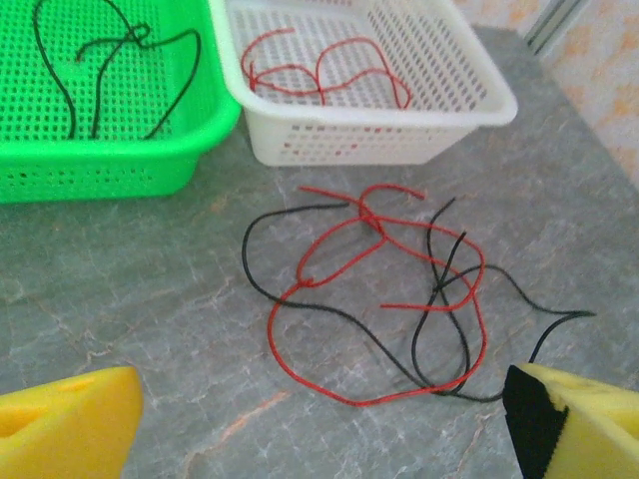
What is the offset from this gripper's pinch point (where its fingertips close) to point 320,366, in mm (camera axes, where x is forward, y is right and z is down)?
(203, 4, 61)

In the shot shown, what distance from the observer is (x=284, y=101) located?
1.390 feet

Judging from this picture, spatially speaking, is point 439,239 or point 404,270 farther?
point 439,239

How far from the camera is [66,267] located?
0.933 ft

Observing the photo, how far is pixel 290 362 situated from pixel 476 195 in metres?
0.286

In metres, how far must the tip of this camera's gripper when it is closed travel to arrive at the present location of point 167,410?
0.204

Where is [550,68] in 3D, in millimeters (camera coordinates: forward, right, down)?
(699, 424, -309)

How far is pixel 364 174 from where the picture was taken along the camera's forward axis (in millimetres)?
410

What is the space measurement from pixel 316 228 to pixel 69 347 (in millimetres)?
210

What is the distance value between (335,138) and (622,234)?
392mm

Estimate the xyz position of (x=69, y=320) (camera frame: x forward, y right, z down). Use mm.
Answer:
(267, -168, 55)

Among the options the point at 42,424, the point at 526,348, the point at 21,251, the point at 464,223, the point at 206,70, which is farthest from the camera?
the point at 464,223

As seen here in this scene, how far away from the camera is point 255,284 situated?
0.302m

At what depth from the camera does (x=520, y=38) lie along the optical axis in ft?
2.215

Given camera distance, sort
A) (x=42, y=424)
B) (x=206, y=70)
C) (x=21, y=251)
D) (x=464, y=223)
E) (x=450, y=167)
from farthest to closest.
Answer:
(x=450, y=167) → (x=464, y=223) → (x=206, y=70) → (x=21, y=251) → (x=42, y=424)

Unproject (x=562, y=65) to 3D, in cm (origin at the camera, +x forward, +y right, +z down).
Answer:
(67.7, 43.2, -30.5)

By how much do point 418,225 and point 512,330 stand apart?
13.0cm

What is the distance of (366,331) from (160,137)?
25.3cm

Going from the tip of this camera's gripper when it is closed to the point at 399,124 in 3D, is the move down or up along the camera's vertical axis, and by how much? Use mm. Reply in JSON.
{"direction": "up", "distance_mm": 124}

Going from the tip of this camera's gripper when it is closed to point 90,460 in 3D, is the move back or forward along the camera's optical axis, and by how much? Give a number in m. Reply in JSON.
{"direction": "back", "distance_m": 0.017}

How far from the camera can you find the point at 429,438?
29.0 cm

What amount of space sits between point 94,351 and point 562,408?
27.5 cm

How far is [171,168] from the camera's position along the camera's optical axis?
28.1 cm

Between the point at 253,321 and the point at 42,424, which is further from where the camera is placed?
the point at 253,321

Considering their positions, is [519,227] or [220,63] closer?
[220,63]

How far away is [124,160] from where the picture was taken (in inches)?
9.30

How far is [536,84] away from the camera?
0.605m
